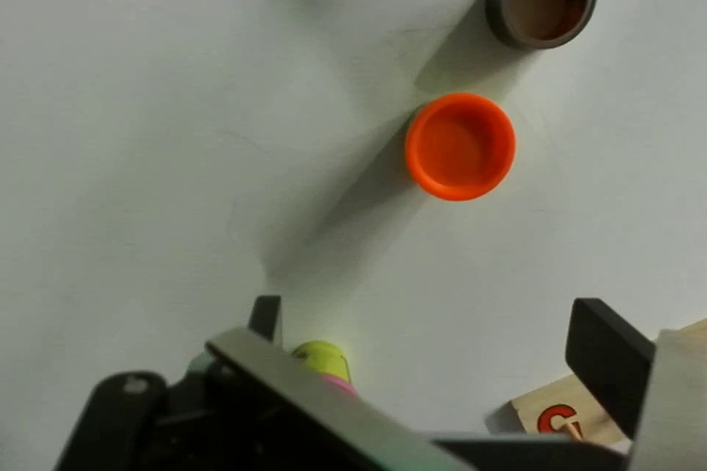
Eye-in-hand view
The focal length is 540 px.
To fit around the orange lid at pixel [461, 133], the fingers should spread 2.0 in.
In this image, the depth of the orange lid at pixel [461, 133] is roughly 10.1 in.
